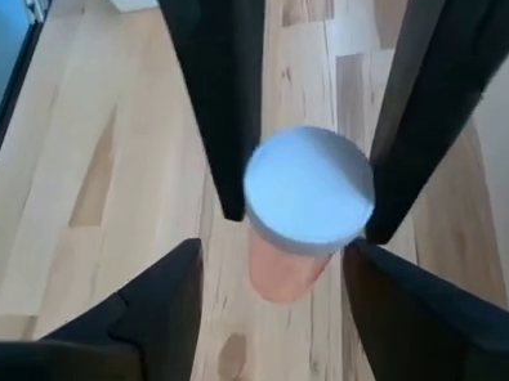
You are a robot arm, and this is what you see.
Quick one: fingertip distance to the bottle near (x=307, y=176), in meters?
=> 0.037 meters
